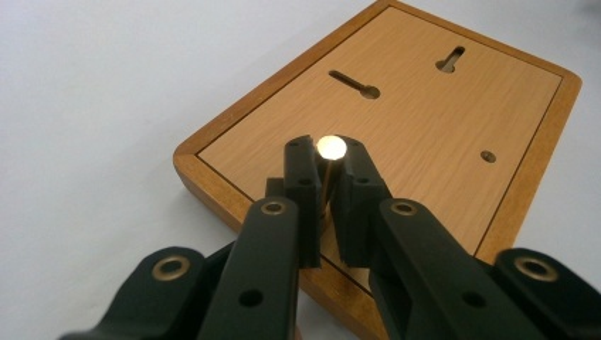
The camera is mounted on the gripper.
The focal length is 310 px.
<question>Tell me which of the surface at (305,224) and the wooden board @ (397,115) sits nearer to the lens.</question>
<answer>surface at (305,224)</answer>
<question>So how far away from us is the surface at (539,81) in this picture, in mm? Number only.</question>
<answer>165</answer>
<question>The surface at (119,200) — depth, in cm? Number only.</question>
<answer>13.6</answer>
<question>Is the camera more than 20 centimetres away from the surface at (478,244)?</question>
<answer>no</answer>
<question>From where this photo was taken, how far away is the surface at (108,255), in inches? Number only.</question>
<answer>4.9</answer>
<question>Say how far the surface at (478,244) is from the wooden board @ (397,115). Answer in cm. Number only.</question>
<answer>6.6</answer>
